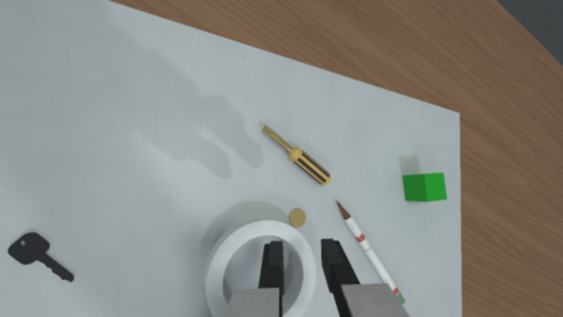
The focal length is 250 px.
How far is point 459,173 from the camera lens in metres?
0.362

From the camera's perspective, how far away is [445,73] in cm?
38.0

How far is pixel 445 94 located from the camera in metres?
0.374

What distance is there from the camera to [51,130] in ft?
0.660

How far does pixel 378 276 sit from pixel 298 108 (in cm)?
22.0

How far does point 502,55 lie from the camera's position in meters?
0.439

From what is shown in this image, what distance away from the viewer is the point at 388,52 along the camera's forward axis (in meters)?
0.344

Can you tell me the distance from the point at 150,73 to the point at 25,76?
0.092 meters

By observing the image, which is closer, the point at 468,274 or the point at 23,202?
the point at 23,202

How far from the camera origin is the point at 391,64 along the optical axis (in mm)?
343

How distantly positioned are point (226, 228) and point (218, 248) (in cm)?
2.9

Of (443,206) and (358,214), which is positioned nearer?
(358,214)

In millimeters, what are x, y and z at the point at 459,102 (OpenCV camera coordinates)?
(278, -87, 383)

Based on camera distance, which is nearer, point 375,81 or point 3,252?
point 3,252

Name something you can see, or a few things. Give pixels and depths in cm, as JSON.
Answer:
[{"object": "coin", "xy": [297, 217], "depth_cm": 26.4}, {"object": "screwdriver", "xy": [301, 158], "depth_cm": 25.9}, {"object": "key", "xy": [37, 253], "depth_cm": 18.6}, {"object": "pen", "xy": [369, 252], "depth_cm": 28.1}, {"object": "cube", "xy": [425, 187], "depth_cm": 29.1}]

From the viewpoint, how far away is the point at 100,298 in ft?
0.652

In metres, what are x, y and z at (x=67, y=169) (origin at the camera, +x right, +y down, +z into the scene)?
(-0.176, 0.009, 0.202)

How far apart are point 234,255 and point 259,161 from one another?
9.6cm
